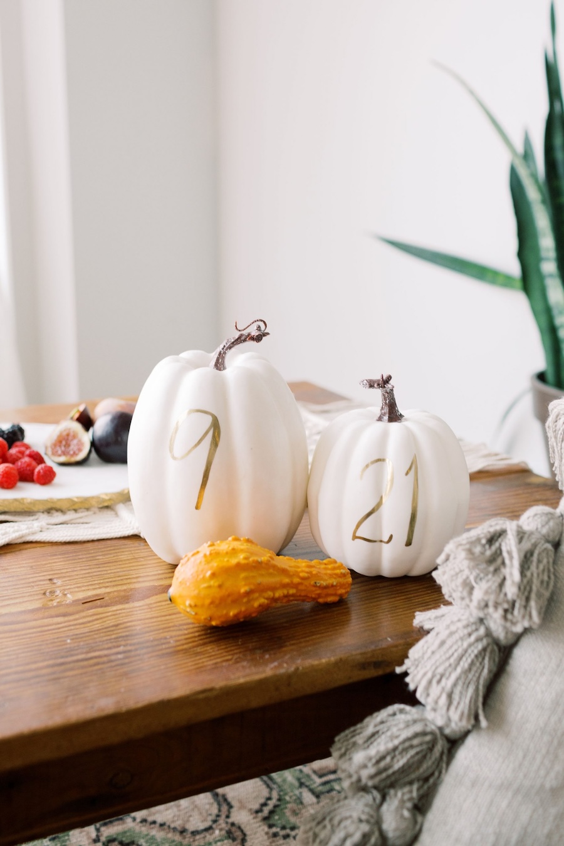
What's the depth to the spot at pixel x=449, y=633? -> 29.7 in
how far is the fig at x=111, y=437 from the orange gourd at x=249, y=581 in real life -> 15.9 in
Let me know whether the orange gourd at x=249, y=581 is farther from the camera than 60 in. Write 1 for yes and 0 for no. -> 0
